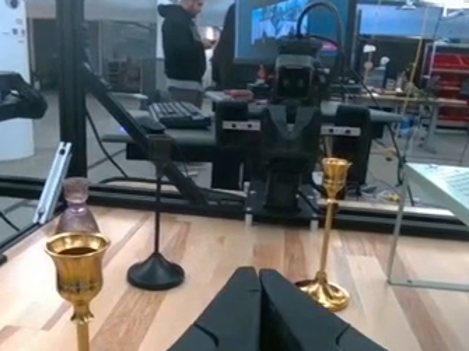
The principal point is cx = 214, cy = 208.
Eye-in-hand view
Q1. what's the x/y/z offset of the black candlestick from the fingertips in cm? camera axes: x right, y down, z forward
A1. (-7.9, 5.7, 41.8)

